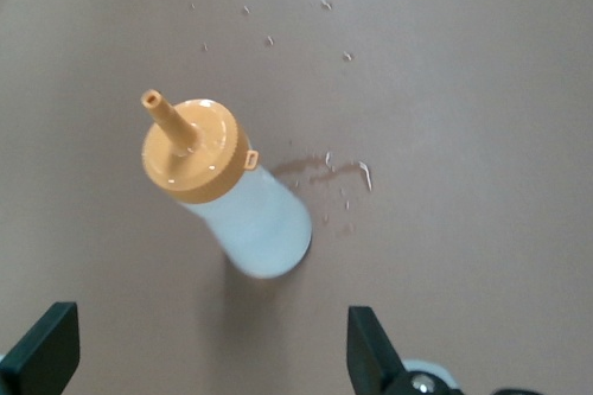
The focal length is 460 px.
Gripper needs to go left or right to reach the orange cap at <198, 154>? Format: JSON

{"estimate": "left"}

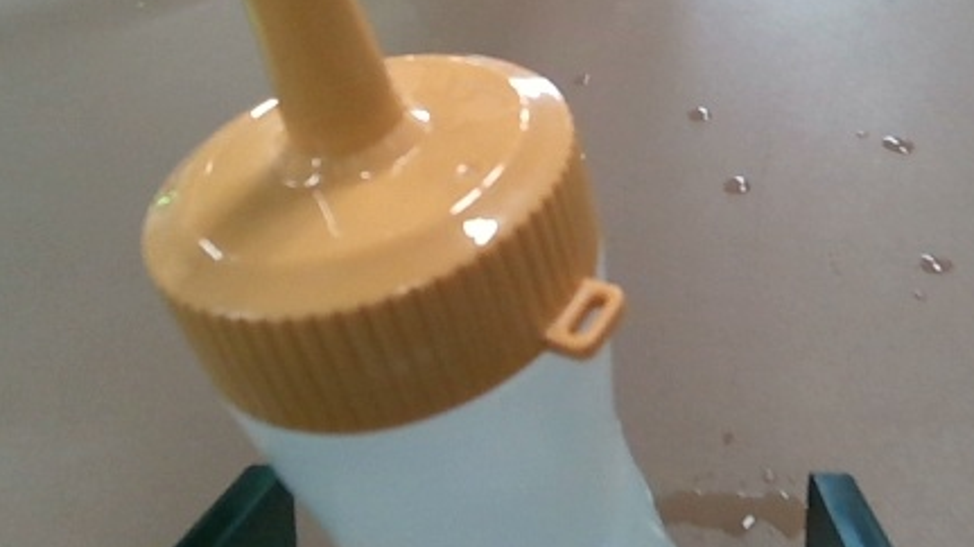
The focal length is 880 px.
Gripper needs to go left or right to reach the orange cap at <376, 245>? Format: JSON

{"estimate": "left"}

